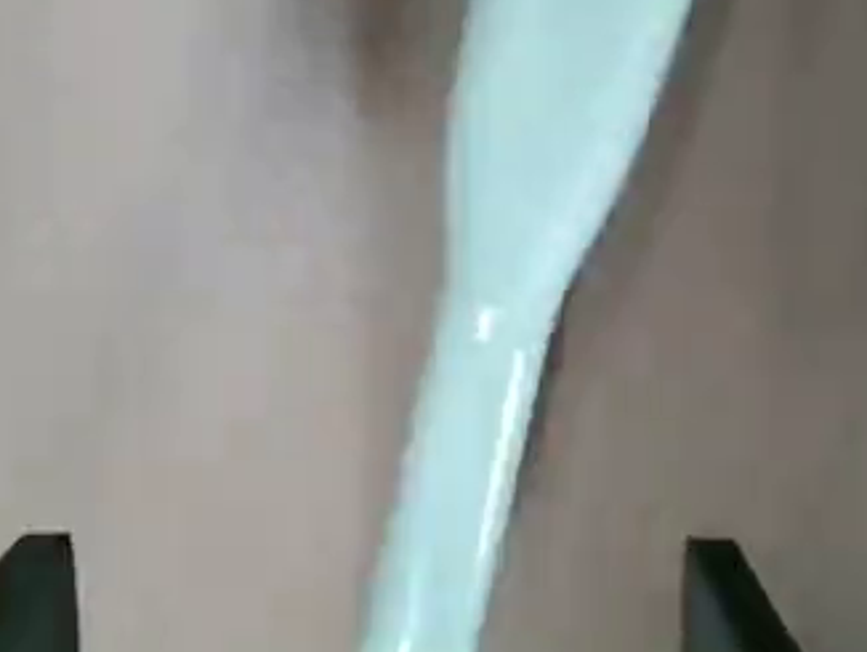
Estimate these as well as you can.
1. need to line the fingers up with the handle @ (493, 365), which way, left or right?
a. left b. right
b.
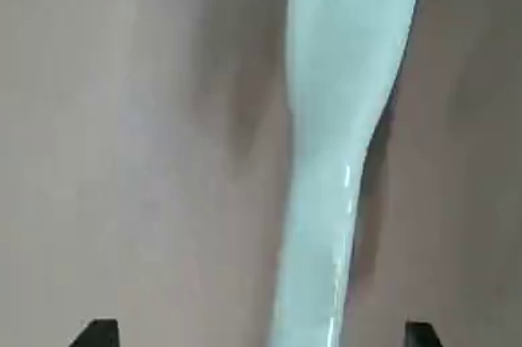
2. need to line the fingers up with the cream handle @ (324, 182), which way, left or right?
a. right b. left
a.
